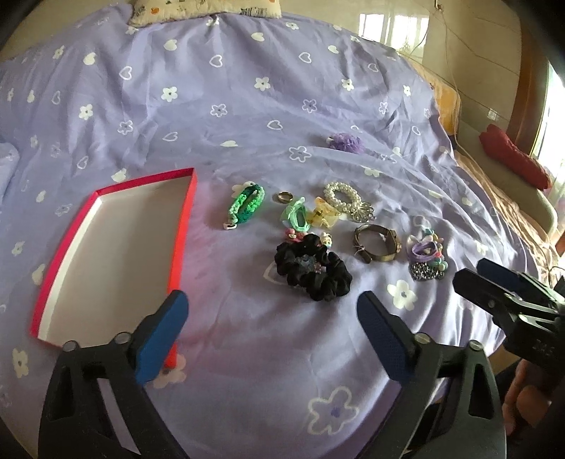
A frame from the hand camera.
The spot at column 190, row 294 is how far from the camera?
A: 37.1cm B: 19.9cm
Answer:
B
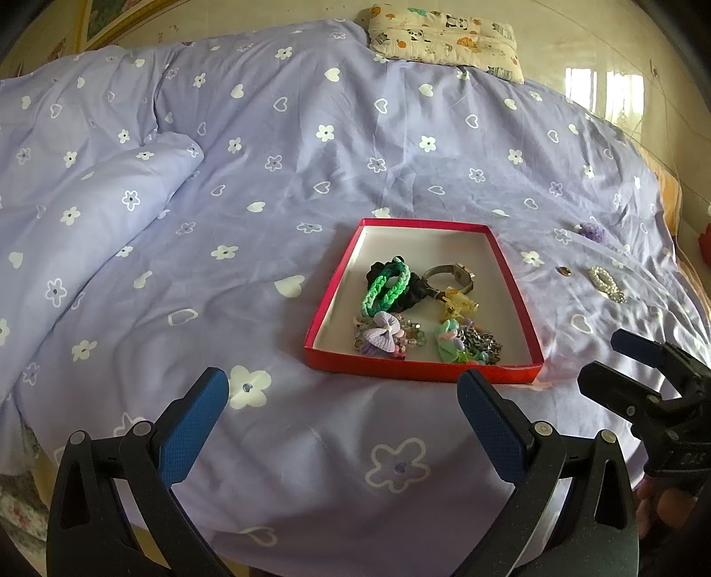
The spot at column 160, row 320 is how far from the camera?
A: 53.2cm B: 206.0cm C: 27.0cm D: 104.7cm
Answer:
C
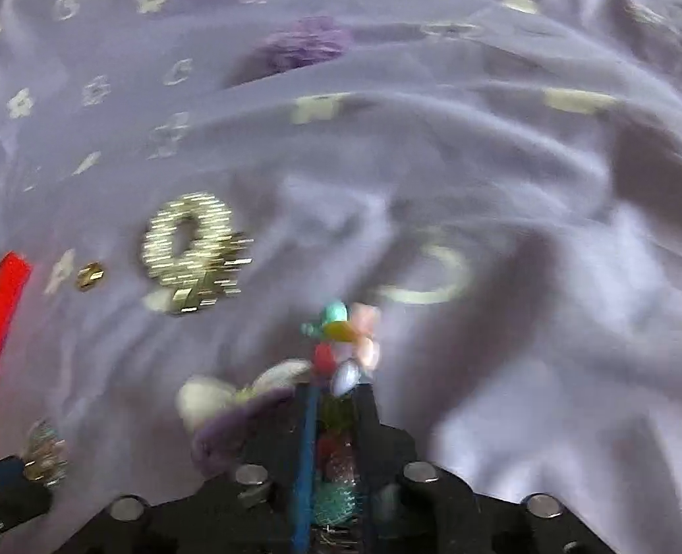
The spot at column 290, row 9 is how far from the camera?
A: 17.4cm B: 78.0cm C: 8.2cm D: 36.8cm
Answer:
D
